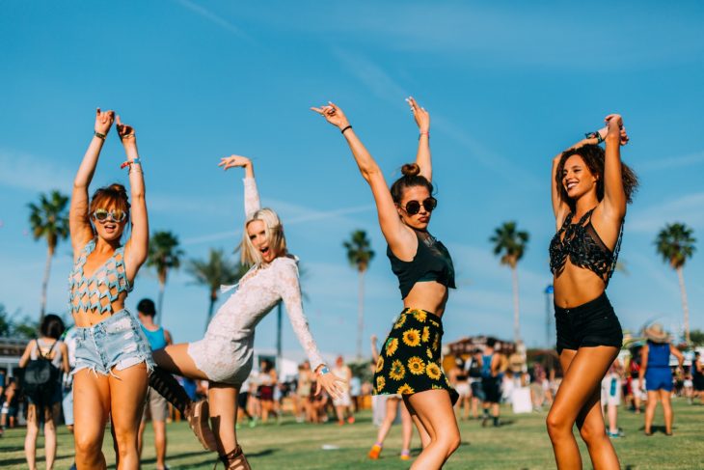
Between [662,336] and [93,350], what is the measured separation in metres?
11.5

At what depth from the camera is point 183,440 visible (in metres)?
16.7

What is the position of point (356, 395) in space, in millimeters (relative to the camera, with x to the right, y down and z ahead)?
(172, 6358, 30781)

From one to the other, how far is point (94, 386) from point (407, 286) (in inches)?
81.6

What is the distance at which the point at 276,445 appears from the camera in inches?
579

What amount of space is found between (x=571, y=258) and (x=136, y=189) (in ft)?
9.64

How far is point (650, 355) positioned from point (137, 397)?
11326mm

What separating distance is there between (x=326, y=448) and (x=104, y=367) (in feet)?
29.1

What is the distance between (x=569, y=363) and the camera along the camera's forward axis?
5027mm

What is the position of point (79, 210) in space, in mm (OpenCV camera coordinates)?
(-1874, -166, 5332)

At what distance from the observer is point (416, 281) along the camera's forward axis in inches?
190

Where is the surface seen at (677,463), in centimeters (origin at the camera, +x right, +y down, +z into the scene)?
(377, 265, 898)

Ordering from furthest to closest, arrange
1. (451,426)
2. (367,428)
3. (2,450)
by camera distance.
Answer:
(367,428)
(2,450)
(451,426)

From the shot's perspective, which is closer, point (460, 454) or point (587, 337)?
point (587, 337)

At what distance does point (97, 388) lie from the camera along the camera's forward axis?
489 centimetres

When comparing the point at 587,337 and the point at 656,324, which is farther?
the point at 656,324

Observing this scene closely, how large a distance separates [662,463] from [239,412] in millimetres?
21043

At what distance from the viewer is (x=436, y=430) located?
456 centimetres

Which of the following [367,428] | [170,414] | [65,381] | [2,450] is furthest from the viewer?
[170,414]

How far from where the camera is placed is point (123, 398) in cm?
489

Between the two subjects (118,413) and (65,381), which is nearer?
(118,413)

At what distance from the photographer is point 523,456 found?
10656 millimetres

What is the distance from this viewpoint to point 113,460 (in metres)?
11.4
